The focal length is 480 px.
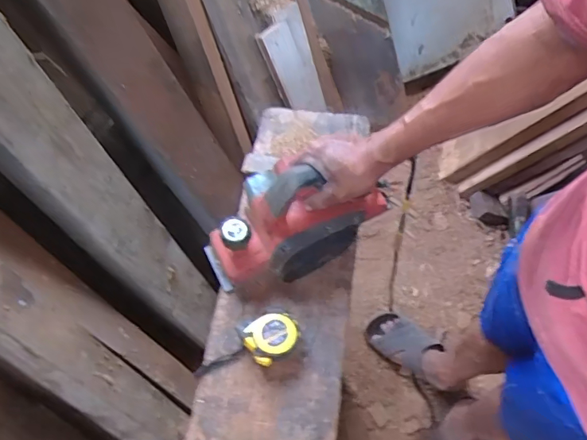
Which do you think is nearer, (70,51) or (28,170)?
(28,170)

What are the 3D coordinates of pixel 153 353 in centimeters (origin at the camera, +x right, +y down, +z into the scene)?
(-25.8, 24.4, 87.5)

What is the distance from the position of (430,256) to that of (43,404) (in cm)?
98.9

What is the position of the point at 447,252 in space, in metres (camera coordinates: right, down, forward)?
(0.426, 0.091, 1.318)

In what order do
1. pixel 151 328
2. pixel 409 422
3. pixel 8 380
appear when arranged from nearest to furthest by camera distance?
1. pixel 8 380
2. pixel 151 328
3. pixel 409 422

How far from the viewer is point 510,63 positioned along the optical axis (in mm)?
435

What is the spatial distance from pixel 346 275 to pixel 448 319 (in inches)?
26.99

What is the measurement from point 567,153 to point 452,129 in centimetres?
86.6

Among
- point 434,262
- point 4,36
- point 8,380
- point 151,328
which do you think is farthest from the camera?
point 434,262

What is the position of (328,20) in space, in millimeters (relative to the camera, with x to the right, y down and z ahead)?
(89, -501, 1193)

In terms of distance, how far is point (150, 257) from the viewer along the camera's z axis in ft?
2.79

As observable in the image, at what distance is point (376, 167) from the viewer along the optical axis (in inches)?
22.24

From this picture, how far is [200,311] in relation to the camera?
1.04 m

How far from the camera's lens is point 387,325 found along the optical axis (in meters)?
1.22

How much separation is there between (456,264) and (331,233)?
0.78 m

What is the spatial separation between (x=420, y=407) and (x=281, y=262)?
0.76m

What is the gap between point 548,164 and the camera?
1232 mm

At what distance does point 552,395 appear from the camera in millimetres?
559

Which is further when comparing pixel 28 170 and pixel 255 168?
pixel 255 168

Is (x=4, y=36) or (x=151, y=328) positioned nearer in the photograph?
(x=4, y=36)

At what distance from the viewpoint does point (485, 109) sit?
1.572ft

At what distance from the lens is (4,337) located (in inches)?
22.26

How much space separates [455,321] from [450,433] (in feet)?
0.94
